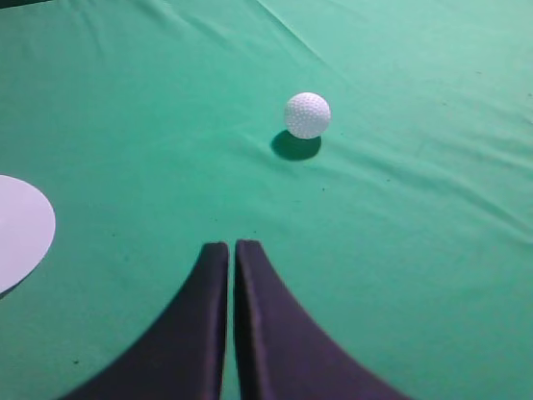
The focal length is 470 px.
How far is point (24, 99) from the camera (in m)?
0.475
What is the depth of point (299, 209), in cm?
35.6
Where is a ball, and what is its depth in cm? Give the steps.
Pixel: (307, 109)
Endpoints: (285, 115), (331, 115)
Size in pixels = 331 - 285 = 46 px
Actual size ≈ 3.9 cm
Depth = focal length · actual size / size in pixels = 470 · 3.9 / 46 = 39.8 cm
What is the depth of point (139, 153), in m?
0.409
